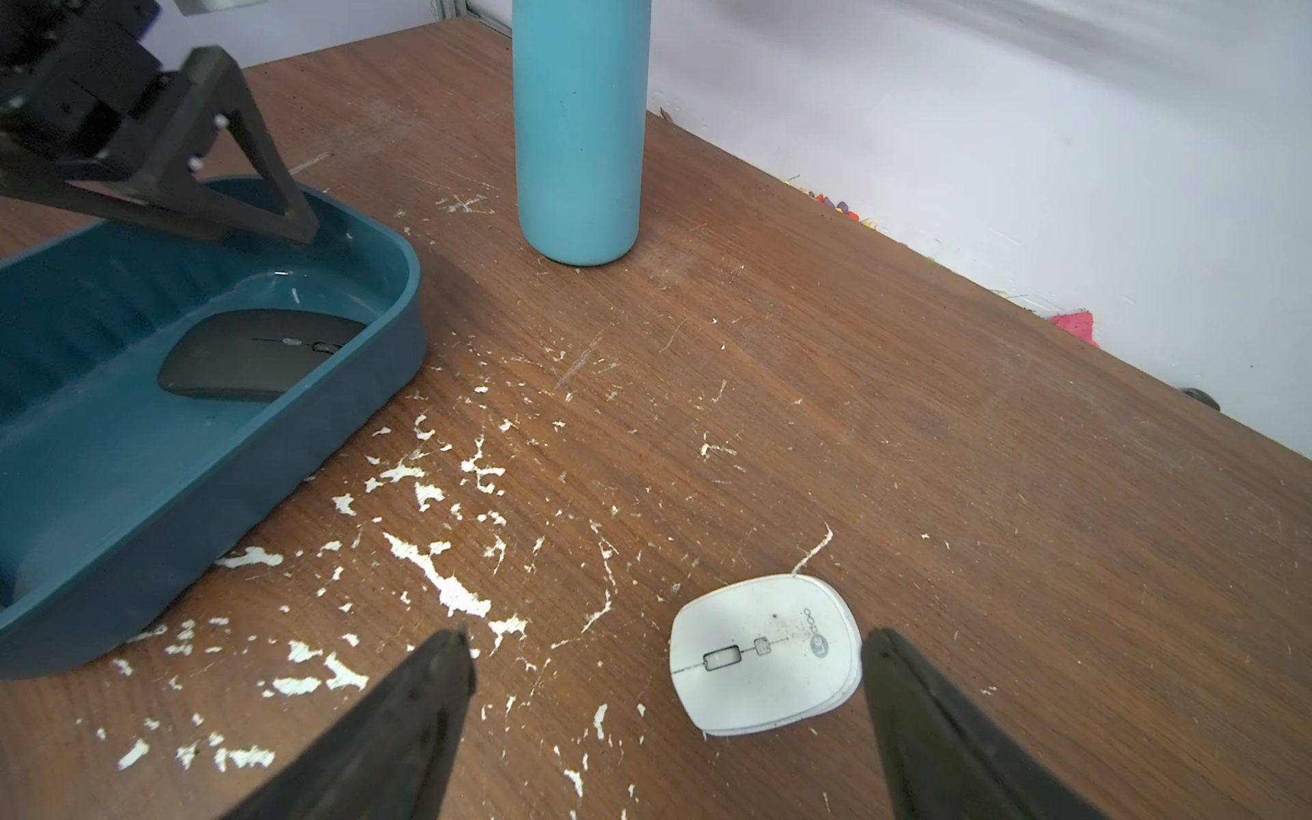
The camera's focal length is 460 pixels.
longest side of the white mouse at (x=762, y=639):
93 millimeters
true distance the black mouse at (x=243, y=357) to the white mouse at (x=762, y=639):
309 millimeters
